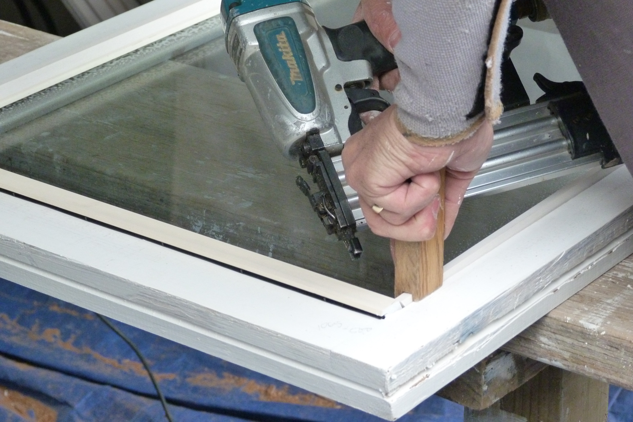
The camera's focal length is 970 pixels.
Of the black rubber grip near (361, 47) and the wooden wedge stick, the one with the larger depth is the black rubber grip.
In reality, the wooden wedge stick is 4.3 centimetres wide.
